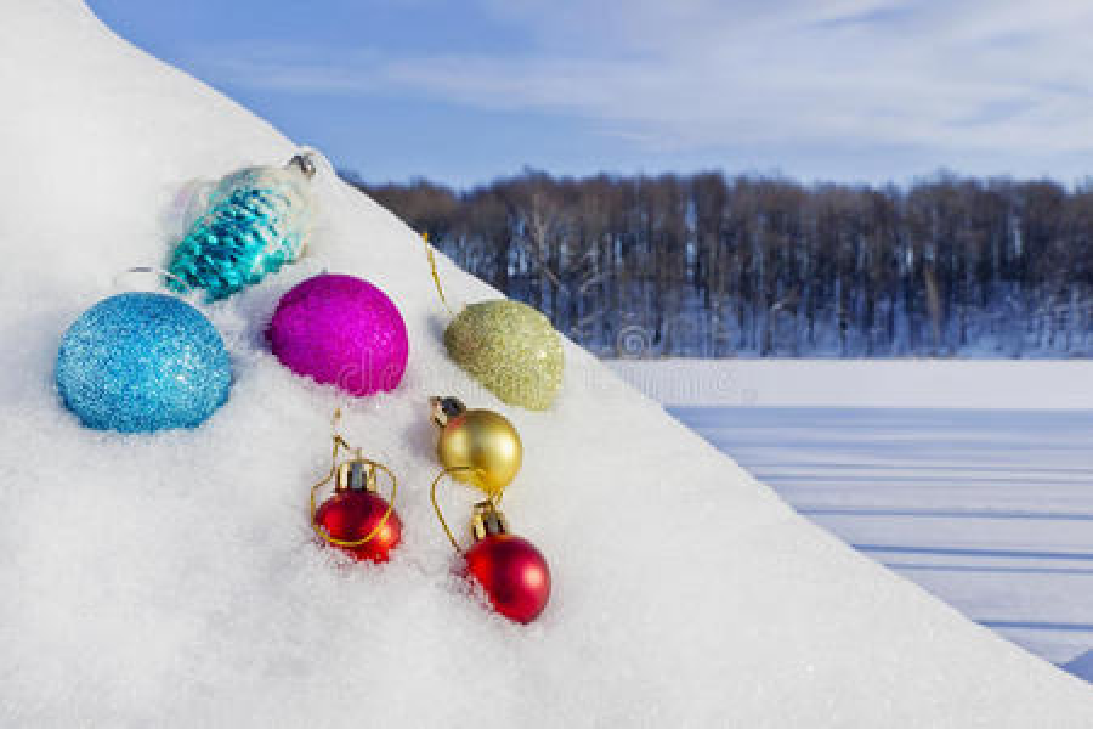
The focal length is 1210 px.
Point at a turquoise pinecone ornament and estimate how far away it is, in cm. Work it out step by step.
Position in the image: (246, 229)
Opposite edges: (176, 290), (314, 166)
Size in the image = √((314 - 176)² + (290 - 166)²) = 186 px
True size ≈ 7.2 cm
Depth = focal length · true size / size in the image = 1210 · 7.2 / 186 = 46.8 cm
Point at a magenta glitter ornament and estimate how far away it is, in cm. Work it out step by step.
Position in the image: (341, 334)
Opposite edges: (278, 309), (404, 360)
Size in the image = √((404 - 278)² + (360 - 309)²) = 136 px
True size ≈ 5.0 cm
Depth = focal length · true size / size in the image = 1210 · 5.0 / 136 = 44.5 cm
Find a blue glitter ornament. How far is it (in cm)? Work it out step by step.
Position in the image: (142, 365)
Opposite edges: (57, 363), (229, 365)
Size in the image = √((229 - 57)² + (365 - 363)²) = 172 px
True size ≈ 5.9 cm
Depth = focal length · true size / size in the image = 1210 · 5.9 / 172 = 41.5 cm
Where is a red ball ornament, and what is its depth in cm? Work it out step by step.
Position in the image: (511, 574)
Opposite edges: (479, 540), (540, 611)
Size in the image = √((540 - 479)² + (611 - 540)²) = 94 px
True size ≈ 3.2 cm
Depth = focal length · true size / size in the image = 1210 · 3.2 / 94 = 41.2 cm
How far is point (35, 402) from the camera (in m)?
0.421
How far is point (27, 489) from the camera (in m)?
0.397
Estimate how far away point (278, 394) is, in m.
0.442
